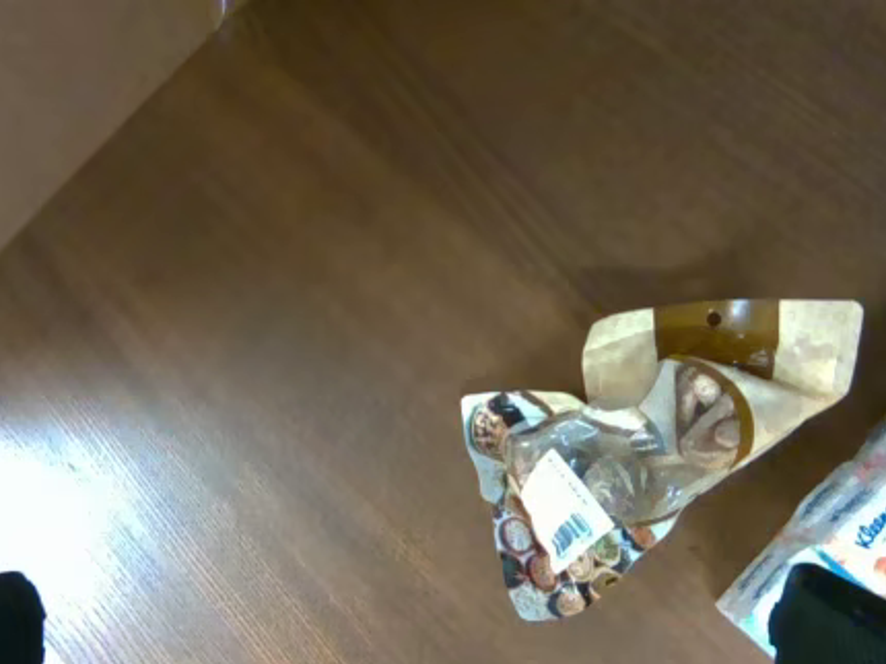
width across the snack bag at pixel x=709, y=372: 10.4 cm
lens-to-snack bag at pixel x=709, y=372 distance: 35.0 cm
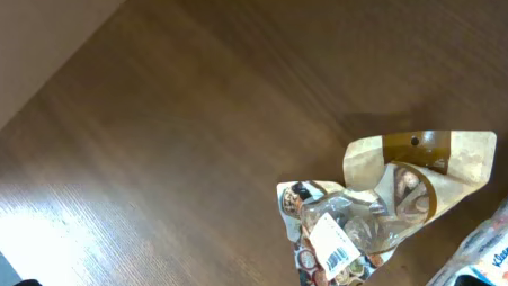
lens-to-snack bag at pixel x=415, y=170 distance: 34.9 cm
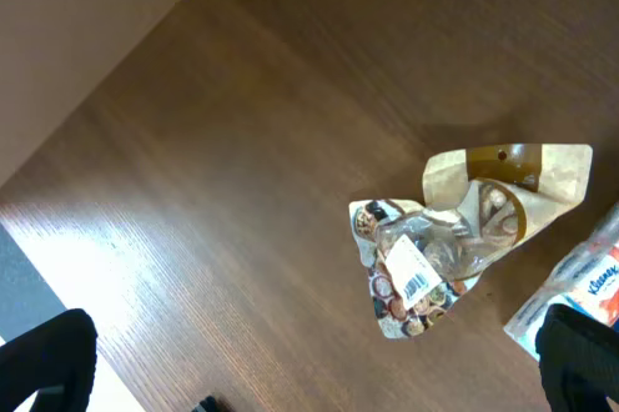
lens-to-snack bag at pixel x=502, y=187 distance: 35.0 cm
